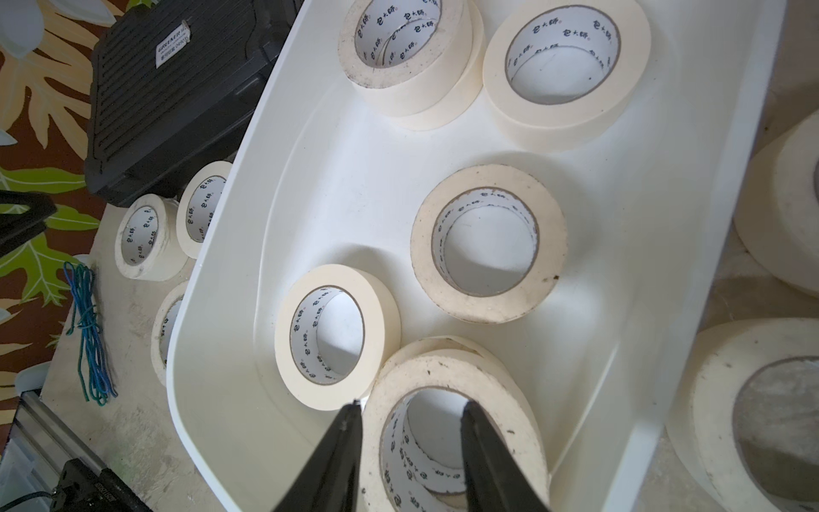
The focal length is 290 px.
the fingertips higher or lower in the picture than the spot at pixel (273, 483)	higher
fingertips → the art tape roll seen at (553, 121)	21.9 cm
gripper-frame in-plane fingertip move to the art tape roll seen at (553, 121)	10.8 cm right, 7.5 cm up
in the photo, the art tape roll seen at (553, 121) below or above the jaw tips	above
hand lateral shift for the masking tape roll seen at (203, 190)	26.8 cm left
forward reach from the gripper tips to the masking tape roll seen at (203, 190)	30.3 cm
